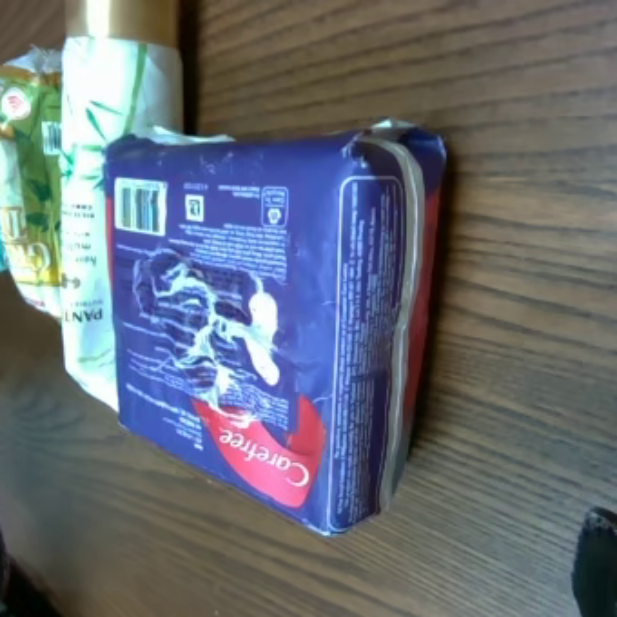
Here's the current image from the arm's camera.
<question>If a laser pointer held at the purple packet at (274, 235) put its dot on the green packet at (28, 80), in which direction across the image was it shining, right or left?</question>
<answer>left</answer>
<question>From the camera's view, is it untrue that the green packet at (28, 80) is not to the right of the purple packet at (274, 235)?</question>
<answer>no</answer>
